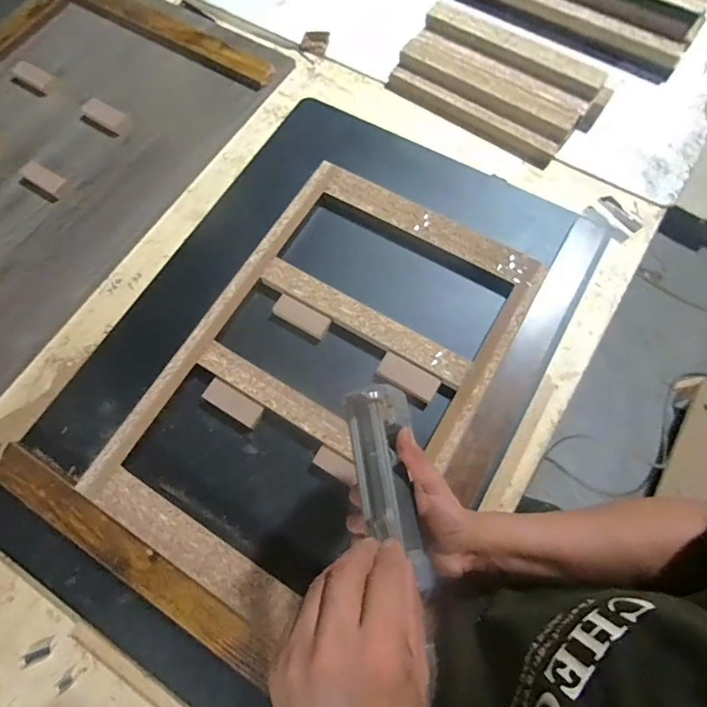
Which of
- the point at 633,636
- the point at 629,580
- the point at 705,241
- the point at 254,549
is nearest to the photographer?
the point at 633,636

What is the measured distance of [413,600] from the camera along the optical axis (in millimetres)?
239

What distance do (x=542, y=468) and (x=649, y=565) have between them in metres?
1.089

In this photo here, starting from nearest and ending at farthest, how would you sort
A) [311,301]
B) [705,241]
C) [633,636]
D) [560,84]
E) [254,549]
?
[633,636], [254,549], [311,301], [560,84], [705,241]

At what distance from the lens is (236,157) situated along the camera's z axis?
70.6cm

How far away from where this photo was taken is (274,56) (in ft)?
2.530

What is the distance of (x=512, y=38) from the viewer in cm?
68.9

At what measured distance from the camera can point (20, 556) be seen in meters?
0.520

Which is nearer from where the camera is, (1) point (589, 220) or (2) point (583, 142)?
(1) point (589, 220)

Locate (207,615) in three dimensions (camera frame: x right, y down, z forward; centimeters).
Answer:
(-16.2, 29.0, 47.1)

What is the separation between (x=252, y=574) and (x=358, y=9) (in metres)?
0.980

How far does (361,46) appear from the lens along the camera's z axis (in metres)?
0.783

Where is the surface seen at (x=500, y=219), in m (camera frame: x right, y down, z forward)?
(0.219, -0.199, 0.632)

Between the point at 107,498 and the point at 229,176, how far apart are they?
1.677 ft

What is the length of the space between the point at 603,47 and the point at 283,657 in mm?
995

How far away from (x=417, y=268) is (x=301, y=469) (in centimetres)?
33.3

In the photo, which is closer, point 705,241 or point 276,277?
point 276,277

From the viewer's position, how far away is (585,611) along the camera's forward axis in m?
0.251

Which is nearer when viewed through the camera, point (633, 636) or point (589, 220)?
point (633, 636)

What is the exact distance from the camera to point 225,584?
1.567 ft

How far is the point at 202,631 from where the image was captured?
0.466 meters

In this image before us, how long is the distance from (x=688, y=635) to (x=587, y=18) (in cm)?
91.8

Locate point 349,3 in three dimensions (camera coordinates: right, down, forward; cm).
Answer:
(-0.7, -68.1, 82.8)
